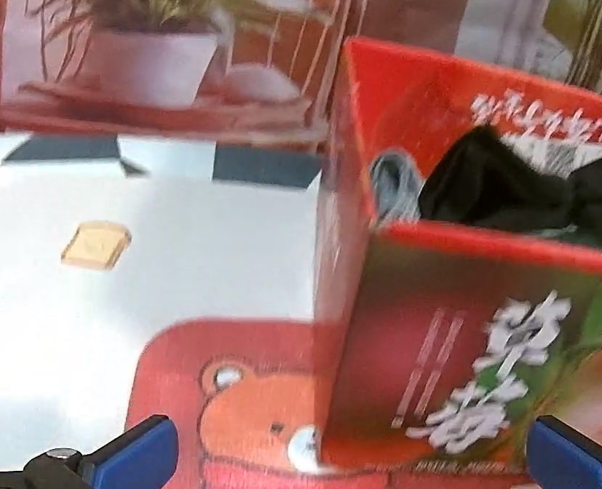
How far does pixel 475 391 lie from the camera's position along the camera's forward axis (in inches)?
7.40

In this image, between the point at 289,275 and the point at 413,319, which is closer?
the point at 413,319

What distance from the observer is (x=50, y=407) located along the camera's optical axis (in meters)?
0.229

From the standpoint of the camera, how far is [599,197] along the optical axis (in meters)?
0.239

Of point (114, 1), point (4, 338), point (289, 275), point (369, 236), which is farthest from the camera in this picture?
point (114, 1)

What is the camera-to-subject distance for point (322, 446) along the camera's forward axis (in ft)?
0.700

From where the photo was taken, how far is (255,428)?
0.238m

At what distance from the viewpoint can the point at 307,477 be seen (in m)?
0.219

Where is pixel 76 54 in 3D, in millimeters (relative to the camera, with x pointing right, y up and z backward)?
(-254, 214, -544)

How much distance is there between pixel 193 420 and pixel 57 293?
12.0 centimetres

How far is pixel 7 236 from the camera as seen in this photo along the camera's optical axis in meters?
0.330

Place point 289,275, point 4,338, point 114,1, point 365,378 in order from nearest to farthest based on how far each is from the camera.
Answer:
1. point 365,378
2. point 4,338
3. point 289,275
4. point 114,1

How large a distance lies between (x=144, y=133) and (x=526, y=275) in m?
0.533

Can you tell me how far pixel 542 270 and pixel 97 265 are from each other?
0.847 ft

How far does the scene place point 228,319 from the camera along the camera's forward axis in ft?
0.964

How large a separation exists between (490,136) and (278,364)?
0.152 metres

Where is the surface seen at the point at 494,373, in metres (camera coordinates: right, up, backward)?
(0.069, -0.046, -0.182)

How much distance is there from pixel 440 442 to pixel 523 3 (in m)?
0.504

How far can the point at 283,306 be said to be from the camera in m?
0.308

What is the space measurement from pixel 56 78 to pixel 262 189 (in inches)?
12.95

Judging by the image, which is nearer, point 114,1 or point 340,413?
point 340,413

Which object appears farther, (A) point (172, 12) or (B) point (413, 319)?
(A) point (172, 12)

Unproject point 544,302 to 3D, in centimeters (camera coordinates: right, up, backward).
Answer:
(7.9, -1.8, -16.2)
